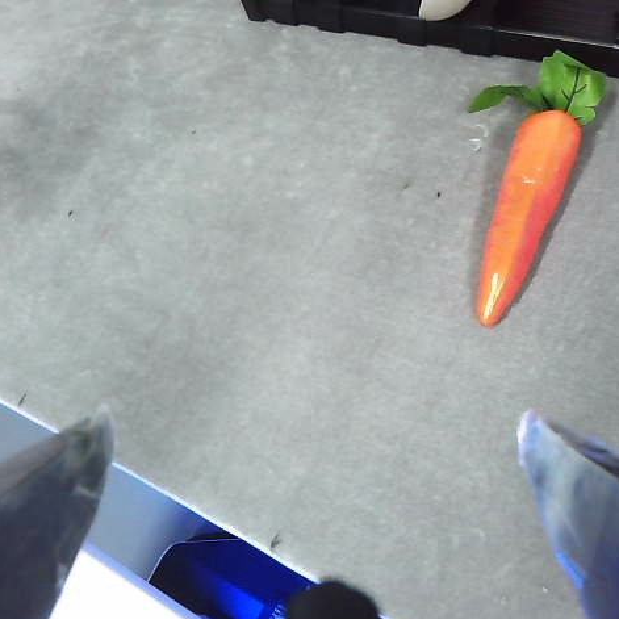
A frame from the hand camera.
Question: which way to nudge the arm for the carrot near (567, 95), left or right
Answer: right

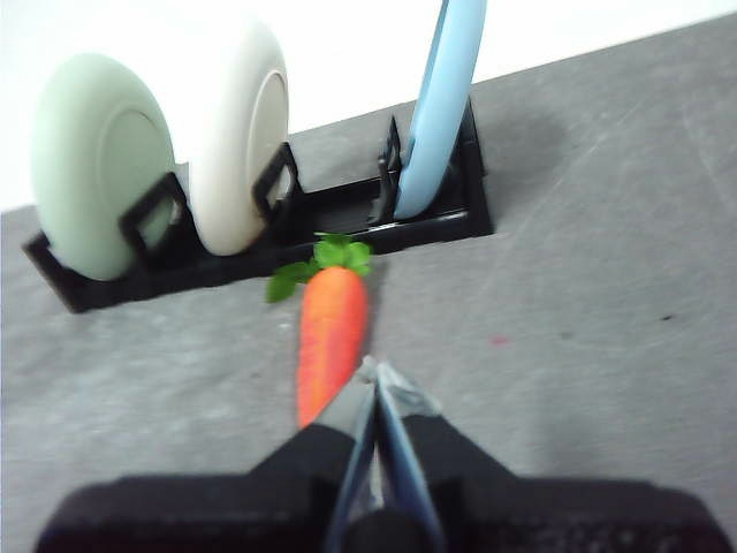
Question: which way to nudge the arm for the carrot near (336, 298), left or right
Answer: left

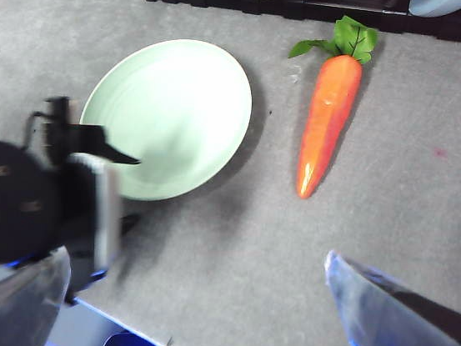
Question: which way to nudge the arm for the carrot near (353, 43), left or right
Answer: right

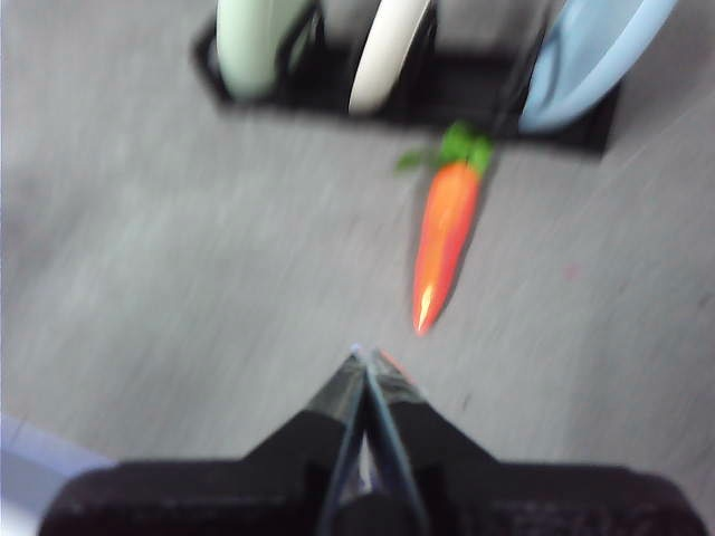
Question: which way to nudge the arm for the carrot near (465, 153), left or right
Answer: right

